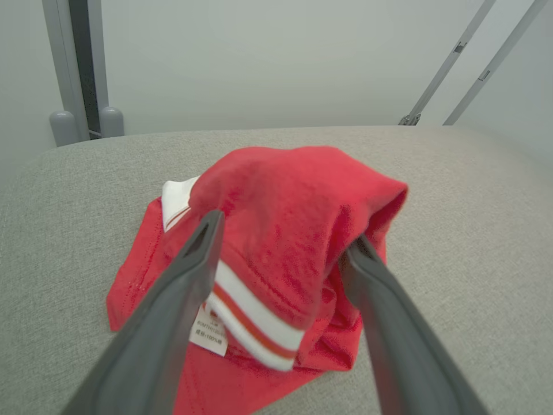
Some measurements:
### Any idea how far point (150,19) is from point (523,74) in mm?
~998 mm

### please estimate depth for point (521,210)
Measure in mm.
~420 mm

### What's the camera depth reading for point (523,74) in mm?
~783 mm

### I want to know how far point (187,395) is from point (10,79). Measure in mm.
~530 mm

